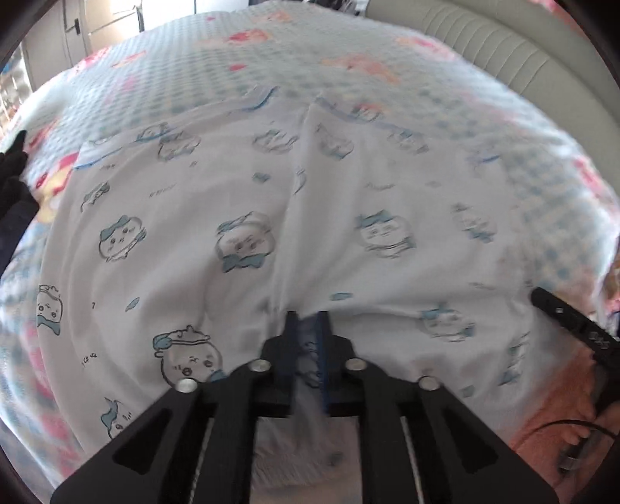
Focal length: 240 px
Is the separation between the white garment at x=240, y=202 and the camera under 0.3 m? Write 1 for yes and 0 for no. 1
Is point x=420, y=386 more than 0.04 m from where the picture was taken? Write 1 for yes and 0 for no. 1
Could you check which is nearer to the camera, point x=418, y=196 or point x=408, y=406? point x=408, y=406
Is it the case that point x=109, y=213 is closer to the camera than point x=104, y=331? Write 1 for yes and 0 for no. 0
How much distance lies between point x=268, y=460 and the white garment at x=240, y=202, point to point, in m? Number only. 0.146
